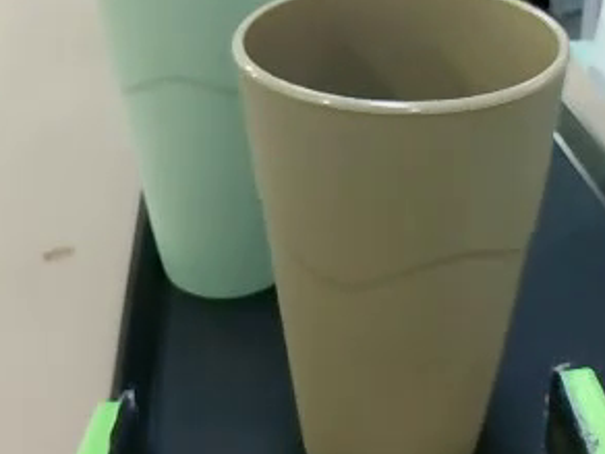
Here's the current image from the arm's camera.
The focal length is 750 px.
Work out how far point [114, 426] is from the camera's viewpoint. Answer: 123 mm.
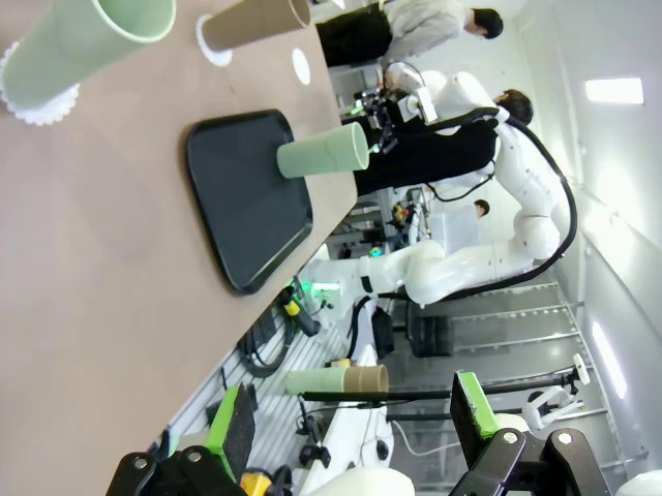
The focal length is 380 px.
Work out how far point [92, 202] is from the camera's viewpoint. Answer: 322 mm.
